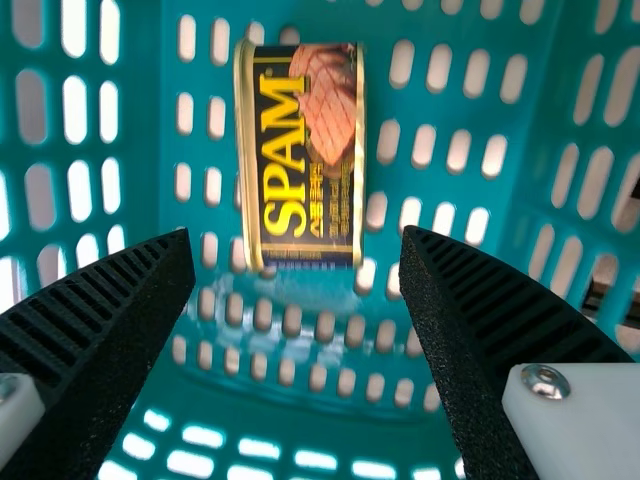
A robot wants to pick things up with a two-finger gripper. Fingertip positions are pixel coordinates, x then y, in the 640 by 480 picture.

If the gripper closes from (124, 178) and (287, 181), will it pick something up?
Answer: No

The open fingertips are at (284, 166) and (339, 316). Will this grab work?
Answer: No

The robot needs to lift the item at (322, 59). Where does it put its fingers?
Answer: [[235, 159], [390, 159]]

